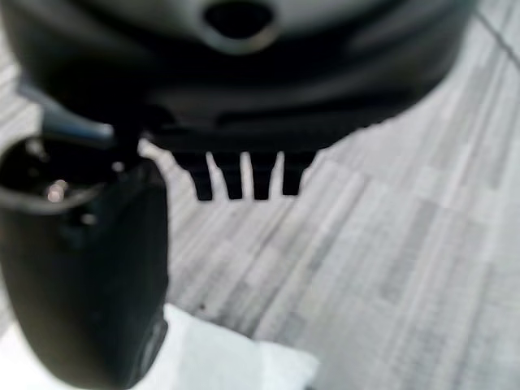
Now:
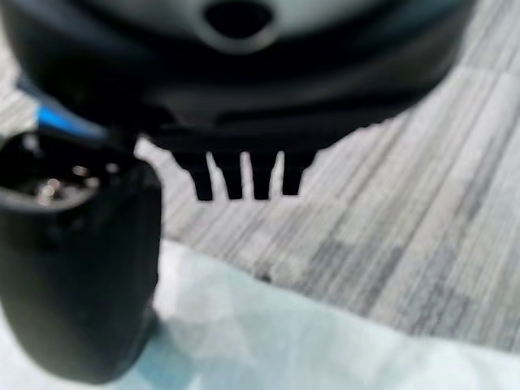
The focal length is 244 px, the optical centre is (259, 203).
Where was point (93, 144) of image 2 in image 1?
on the gripper
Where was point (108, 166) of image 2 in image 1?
on the gripper
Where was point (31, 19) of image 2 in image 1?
on the gripper
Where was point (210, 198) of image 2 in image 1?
on the gripper
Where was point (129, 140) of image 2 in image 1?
on the gripper
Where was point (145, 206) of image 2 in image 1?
on the gripper
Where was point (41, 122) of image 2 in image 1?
on the gripper
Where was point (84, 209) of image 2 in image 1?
on the gripper
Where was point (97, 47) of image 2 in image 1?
on the gripper
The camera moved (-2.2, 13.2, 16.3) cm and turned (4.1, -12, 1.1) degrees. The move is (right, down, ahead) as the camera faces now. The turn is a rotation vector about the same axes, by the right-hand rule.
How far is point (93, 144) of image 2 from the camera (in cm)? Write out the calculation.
In image 1: it moves with the camera, so can't triangulate
Estimated depth ≈ 7.7 cm
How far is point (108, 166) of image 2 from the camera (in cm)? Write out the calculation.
In image 1: it moves with the camera, so can't triangulate
Estimated depth ≈ 7.9 cm
